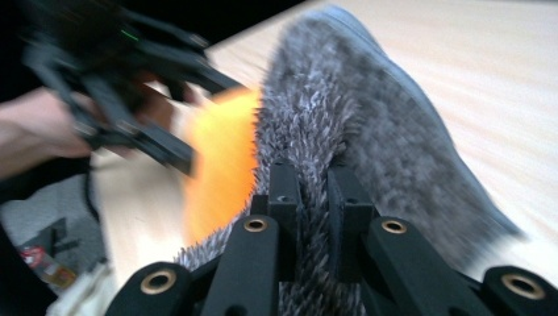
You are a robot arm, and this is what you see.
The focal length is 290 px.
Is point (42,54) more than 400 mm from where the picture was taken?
no
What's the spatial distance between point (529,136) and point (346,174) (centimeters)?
~23.3 cm
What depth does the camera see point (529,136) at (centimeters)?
It's about 23.0 cm away.
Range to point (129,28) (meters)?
0.201 m.
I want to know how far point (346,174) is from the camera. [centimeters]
Roughly 8.6 cm.
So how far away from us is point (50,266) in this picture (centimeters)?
Maybe 103.2 cm.
